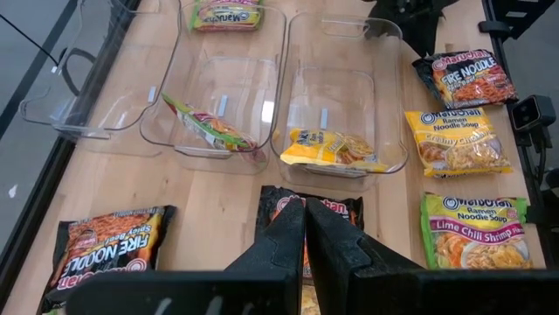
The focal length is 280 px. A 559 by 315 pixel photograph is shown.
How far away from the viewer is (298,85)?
0.509 metres

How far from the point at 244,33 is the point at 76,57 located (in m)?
0.303

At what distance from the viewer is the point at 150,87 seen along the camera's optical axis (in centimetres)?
50.8

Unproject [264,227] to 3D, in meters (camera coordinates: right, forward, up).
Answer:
(-0.025, 0.396, -0.093)

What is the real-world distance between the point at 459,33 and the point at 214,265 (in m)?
0.623

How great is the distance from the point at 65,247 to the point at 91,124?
8.22 inches

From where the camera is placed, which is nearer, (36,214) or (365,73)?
(36,214)

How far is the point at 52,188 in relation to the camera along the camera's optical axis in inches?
16.81

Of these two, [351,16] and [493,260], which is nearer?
[493,260]

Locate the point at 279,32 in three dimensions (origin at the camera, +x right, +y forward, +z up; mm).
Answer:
(-4, 559, 252)

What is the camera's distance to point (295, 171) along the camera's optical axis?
44.4 cm

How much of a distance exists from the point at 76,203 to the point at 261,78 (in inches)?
14.17

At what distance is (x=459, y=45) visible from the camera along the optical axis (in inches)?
21.51

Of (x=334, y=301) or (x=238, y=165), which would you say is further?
(x=238, y=165)

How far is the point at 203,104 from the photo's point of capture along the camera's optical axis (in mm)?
493

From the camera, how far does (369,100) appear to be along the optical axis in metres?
0.497

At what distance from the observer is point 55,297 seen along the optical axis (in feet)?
1.054

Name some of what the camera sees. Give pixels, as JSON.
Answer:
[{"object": "dark packet", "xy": [343, 209]}]
